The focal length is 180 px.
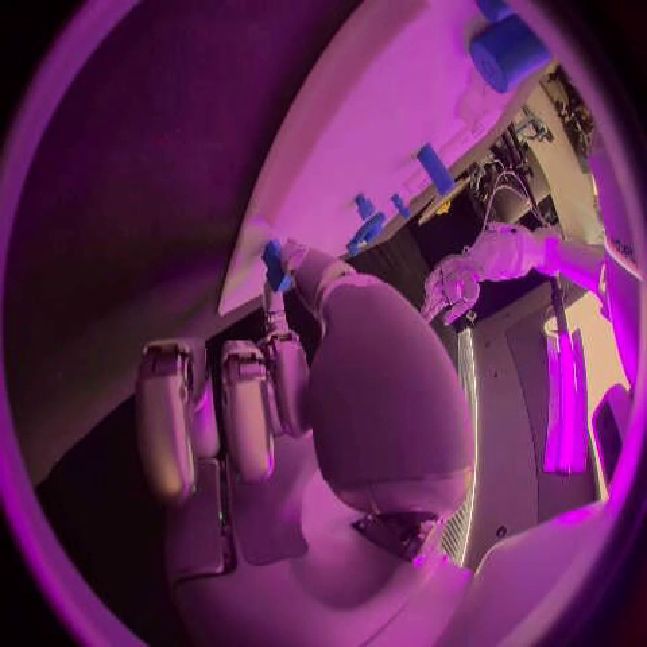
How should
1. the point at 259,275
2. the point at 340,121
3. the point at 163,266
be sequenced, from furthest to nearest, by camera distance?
1. the point at 259,275
2. the point at 163,266
3. the point at 340,121

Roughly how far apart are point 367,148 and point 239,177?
6.8 cm

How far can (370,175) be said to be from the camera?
11.0cm

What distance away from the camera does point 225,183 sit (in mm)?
71

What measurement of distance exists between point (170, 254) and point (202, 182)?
3.8 centimetres

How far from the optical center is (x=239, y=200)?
85mm

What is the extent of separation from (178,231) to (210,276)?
0.172 feet

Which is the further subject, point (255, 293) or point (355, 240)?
point (355, 240)

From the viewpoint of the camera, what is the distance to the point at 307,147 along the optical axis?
0.206ft

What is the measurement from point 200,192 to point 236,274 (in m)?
0.07

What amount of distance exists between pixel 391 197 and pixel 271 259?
0.21 m

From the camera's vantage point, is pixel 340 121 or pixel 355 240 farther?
pixel 355 240

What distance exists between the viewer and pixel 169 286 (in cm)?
9.2

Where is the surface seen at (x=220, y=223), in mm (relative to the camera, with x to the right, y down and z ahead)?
(-55, -45, 88)

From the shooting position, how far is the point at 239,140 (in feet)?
0.19

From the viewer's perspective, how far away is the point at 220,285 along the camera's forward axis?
139 mm

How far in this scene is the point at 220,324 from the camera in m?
0.21

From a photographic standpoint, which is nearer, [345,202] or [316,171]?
[316,171]

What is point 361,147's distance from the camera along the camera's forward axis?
77mm

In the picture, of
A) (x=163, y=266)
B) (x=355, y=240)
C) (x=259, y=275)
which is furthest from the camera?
(x=355, y=240)

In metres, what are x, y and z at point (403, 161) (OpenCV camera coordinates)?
(0.069, -0.105, 0.115)

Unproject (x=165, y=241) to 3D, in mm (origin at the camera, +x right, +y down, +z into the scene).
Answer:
(-76, -32, 68)

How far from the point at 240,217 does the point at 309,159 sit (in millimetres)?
53
